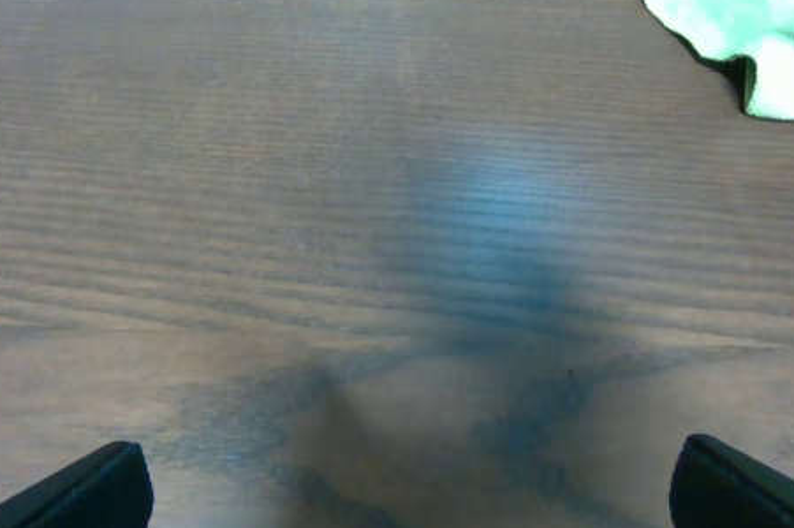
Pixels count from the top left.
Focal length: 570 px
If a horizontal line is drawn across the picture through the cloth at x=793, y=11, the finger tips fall below it.
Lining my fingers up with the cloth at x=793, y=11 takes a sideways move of 19.2 centimeters right.
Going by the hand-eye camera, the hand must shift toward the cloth up.
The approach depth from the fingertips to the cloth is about 23.3 centimeters.
